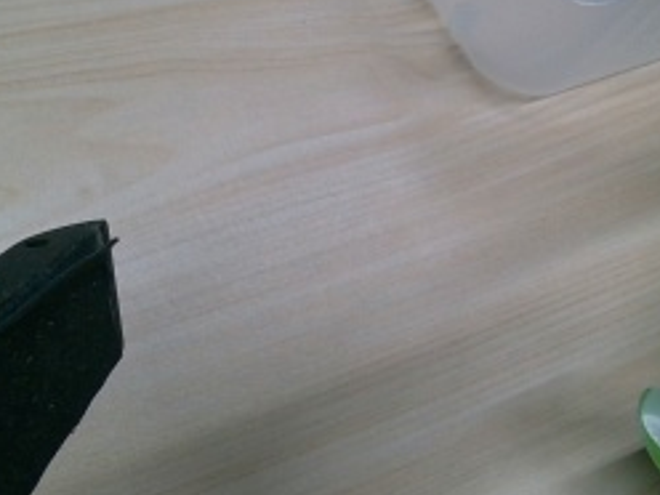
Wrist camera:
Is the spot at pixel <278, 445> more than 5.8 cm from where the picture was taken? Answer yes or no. yes
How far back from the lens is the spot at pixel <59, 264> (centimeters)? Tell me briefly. It's roughly 7.8 cm from the lens.
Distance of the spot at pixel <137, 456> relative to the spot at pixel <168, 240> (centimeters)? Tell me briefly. Roughly 5.4 cm.
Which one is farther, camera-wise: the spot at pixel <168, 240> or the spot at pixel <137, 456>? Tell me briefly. The spot at pixel <168, 240> is farther.
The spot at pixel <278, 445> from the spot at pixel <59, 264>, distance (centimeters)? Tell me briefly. 8.1 cm
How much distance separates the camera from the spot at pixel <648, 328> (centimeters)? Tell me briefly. Somewhere near 16.7 cm.
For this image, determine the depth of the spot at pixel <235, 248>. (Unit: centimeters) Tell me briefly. About 15.8 cm.
